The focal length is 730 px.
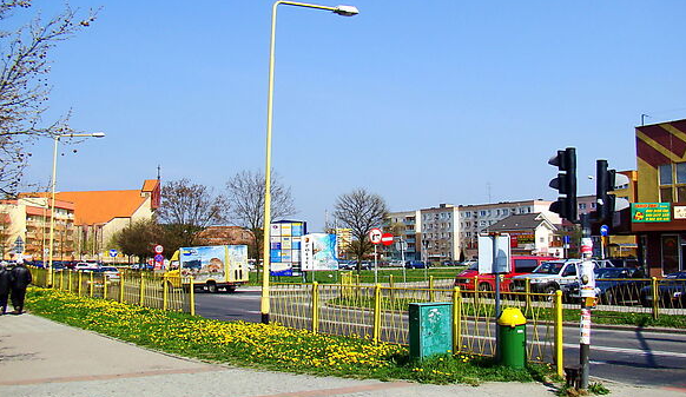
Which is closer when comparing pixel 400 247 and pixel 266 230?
pixel 266 230

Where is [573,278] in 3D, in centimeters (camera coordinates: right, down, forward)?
(914, 318, 2878)

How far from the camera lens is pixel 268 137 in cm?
1685

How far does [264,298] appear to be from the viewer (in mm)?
16721

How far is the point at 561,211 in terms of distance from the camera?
34.2ft

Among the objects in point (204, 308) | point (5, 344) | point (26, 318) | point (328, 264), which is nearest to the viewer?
point (5, 344)

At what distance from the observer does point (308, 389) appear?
9694 mm

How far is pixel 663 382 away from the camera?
1069cm

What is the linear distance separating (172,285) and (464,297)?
13.2 metres

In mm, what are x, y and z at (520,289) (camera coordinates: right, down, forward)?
(6883, 3521, 28177)

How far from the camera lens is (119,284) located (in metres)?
27.8

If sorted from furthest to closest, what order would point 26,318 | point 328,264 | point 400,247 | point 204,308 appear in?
point 328,264
point 400,247
point 204,308
point 26,318

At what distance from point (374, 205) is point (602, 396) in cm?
6604

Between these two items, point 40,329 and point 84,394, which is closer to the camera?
point 84,394

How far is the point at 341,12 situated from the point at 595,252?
5396cm

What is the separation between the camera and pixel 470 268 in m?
35.4

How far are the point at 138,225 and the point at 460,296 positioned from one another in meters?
72.6

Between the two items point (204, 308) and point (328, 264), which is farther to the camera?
point (328, 264)

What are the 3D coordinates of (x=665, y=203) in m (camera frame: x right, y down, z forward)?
(14.63, 0.21, 32.85)

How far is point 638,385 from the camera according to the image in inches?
405

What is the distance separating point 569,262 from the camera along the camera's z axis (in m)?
29.5

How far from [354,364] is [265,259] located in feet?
18.5

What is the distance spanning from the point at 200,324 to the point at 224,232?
5314 centimetres
